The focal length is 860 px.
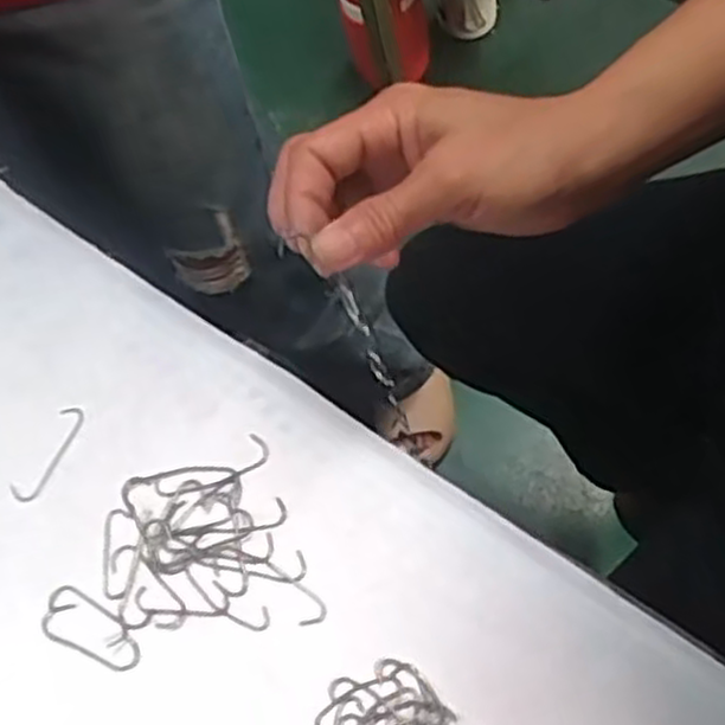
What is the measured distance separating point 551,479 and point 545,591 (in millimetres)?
821

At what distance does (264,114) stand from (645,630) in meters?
1.27

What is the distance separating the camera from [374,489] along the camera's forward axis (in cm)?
37.2

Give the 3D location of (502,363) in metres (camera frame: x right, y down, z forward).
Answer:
(0.118, 0.000, 0.691)

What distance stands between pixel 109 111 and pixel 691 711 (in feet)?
1.82

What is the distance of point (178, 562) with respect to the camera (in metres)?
0.38

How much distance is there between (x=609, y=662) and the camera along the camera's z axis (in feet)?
1.09

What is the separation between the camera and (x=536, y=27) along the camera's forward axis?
142.2 centimetres

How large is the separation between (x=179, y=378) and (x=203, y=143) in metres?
0.34

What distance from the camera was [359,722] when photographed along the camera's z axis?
34.2 cm

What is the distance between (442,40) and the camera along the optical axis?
1.55 meters

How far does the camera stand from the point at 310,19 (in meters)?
1.50

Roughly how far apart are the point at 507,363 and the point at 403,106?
0.41 m

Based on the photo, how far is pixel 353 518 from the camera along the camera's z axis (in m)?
0.37

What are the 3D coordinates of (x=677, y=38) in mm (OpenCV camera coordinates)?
(120, -123, 310)

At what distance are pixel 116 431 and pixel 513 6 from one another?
1231 mm

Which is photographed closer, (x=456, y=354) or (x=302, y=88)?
(x=456, y=354)

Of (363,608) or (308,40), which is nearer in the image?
(363,608)

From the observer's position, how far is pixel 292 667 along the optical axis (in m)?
0.36

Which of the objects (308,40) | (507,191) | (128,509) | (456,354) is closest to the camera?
(507,191)

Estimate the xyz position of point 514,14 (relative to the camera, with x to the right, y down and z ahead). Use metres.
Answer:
(0.261, -0.583, 1.412)

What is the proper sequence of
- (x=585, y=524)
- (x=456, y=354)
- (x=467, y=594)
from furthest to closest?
(x=585, y=524)
(x=456, y=354)
(x=467, y=594)
